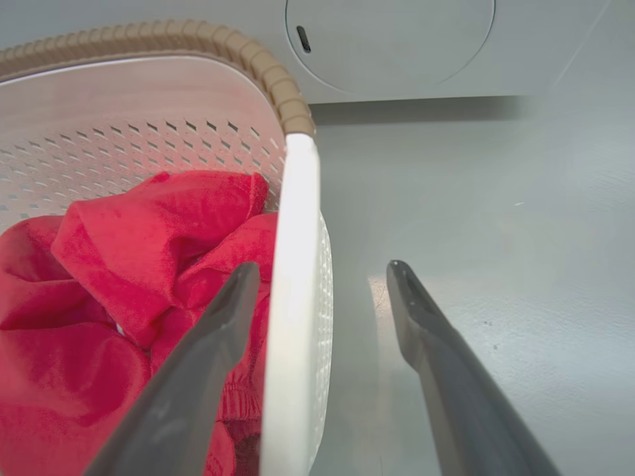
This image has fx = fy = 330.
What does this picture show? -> Two dark gripper fingers are positioned on either side of the rim of a light basket holding red fabric, above a grey surface.
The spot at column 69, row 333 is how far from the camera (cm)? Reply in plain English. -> The spot at column 69, row 333 appears at a camera distance of 16.7 centimetres.
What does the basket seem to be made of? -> Plastic
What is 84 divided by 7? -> 12
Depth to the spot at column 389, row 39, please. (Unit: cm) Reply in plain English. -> In this image, the depth of the spot at column 389, row 39 is roughly 20.3 centimetres.
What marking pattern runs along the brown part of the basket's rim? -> A braided, rope-like texture
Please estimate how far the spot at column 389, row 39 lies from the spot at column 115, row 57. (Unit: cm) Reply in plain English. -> The vector from the spot at column 389, row 39 to the spot at column 115, row 57 has a length of 15.0 centimetres.
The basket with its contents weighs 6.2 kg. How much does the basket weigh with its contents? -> 6.2 kg
